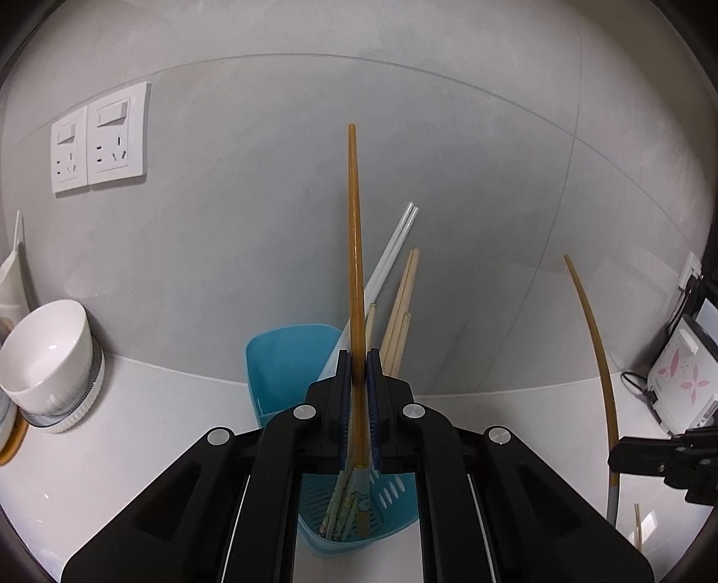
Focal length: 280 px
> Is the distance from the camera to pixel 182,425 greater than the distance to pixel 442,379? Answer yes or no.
No
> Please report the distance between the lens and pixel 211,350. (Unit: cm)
About 27.1cm
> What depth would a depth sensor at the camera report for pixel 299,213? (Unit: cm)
About 20.3cm
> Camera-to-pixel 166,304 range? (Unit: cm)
About 23.8cm
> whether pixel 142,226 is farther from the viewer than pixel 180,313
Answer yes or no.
No
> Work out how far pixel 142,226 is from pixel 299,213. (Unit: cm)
About 15.4cm
